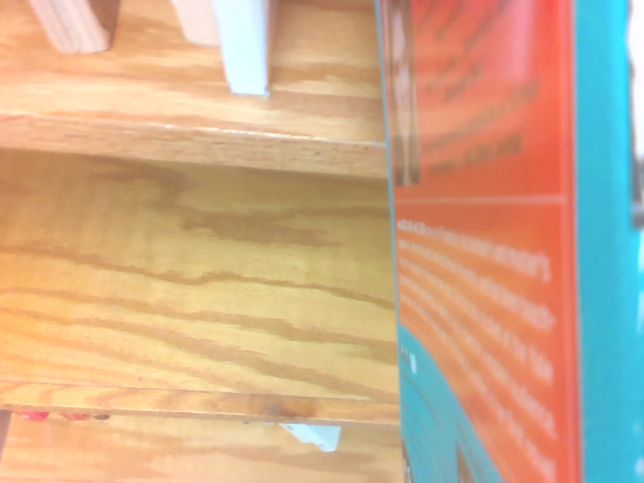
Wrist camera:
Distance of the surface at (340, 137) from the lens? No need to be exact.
About 23 cm
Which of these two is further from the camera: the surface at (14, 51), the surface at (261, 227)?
The surface at (261, 227)
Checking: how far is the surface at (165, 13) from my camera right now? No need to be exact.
About 25 cm
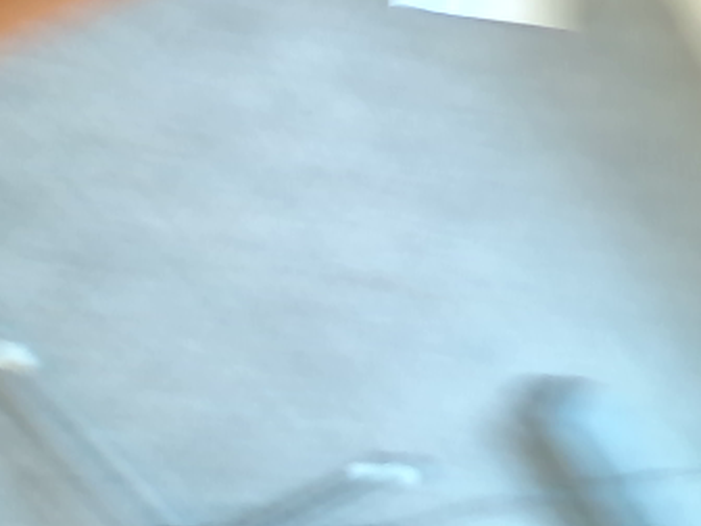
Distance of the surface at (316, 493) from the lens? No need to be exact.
About 129 cm
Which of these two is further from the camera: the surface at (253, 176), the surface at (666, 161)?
The surface at (666, 161)
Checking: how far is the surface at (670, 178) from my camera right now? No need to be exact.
About 164 cm
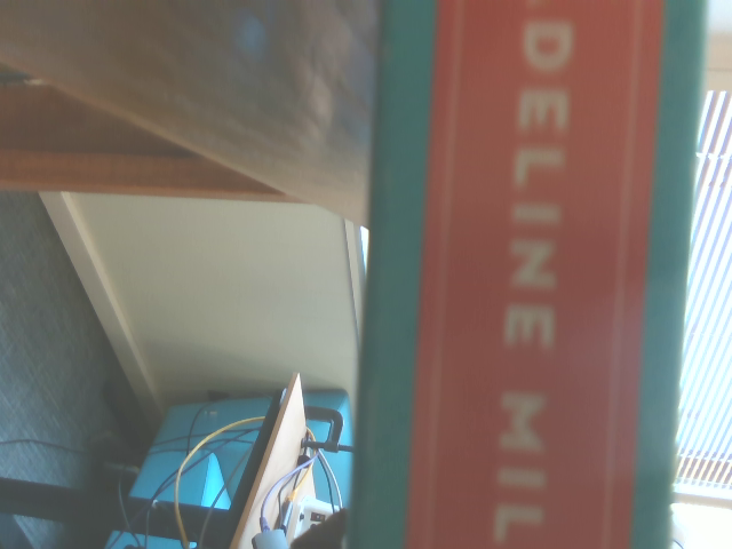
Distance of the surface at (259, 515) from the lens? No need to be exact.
About 104 cm
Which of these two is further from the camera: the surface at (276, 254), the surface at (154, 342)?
The surface at (154, 342)
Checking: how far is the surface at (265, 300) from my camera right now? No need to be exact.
About 167 cm
